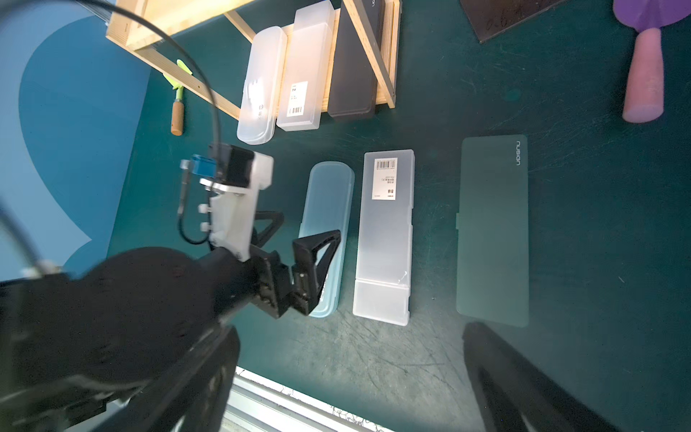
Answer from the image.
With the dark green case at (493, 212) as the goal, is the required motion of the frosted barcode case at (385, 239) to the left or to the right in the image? right
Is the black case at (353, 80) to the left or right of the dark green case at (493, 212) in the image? left
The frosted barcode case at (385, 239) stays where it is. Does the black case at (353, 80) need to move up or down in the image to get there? down
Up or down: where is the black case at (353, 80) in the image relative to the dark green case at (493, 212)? up
